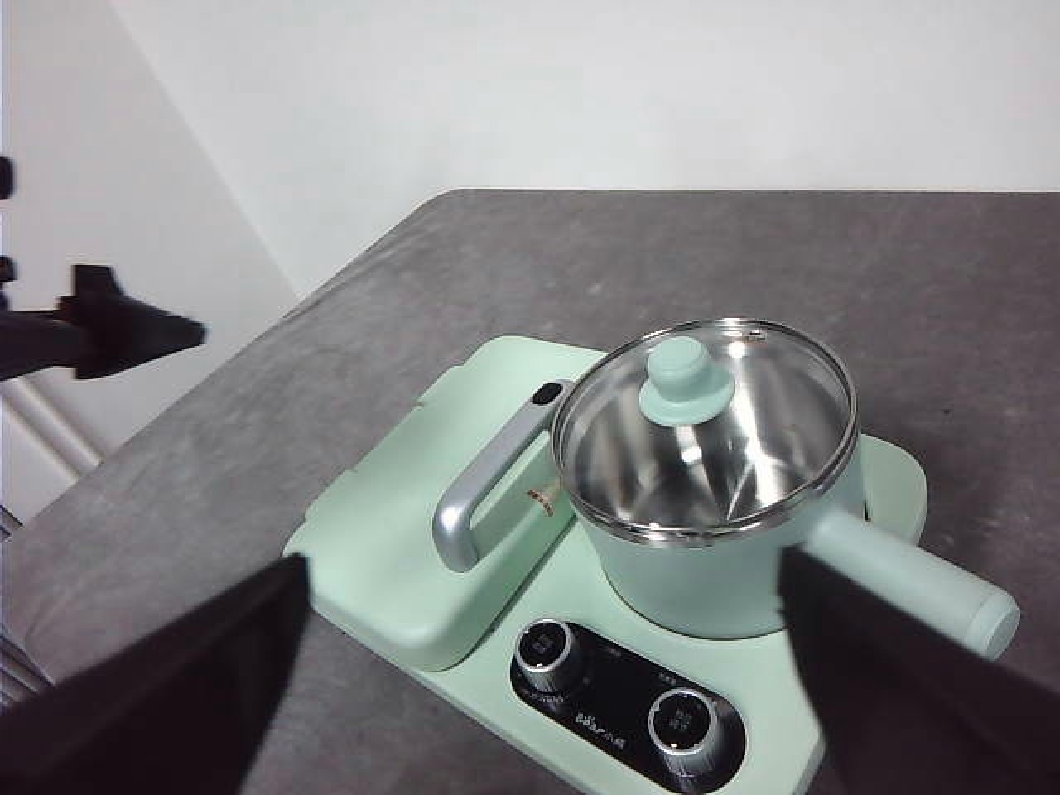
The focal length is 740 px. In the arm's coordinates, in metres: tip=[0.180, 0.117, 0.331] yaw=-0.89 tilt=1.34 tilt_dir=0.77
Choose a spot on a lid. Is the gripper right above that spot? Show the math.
Lid: pixel (704, 424)
Going straight down, the gripper lands: below the picture
Offset right in the picture ≈ 0.030 m
Offset up in the picture ≈ 0.205 m
Picture right, in the arm's axes = (cos(yaw), sin(yaw)) = (cos(-0.89), sin(-0.89)) = (0.629, -0.777)
Picture up, in the arm's axes = (-sin(yaw), cos(yaw)) = (0.777, 0.629)
Move = offset right × picture right + offset up × picture up = 0.030 × (0.629, -0.777) + 0.205 × (0.777, 0.629) = (0.178, 0.106) m
Goal = tip + move = (0.180, 0.117) + (0.178, 0.106) = (0.358, 0.223) m
Length of the move = √(0.178² + 0.106²) = 0.207 m
Lined up (within 0.02 m)? 0.207 ≥ 0.02, so no
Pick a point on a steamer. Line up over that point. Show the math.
Steamer: pixel (729, 587)
Going straight down, the gripper lands: below the picture
Offset right in the picture ≈ 0.019 m
Offset up in the picture ≈ 0.156 m
Picture right, in the arm's axes = (cos(yaw), sin(yaw)) = (cos(-0.89), sin(-0.89)) = (0.629, -0.777)
Picture up, in the arm's axes = (-sin(yaw), cos(yaw)) = (0.777, 0.629)
Move = offset right × picture right + offset up × picture up = 0.019 × (0.629, -0.777) + 0.156 × (0.777, 0.629) = (0.133, 0.083) m
Goal = tip + move = (0.180, 0.117) + (0.133, 0.083) = (0.313, 0.200) m
Length of the move = √(0.133² + 0.083²) = 0.157 m
Lined up before the move (within 0.02 m)? 0.157 ≥ 0.02, so no
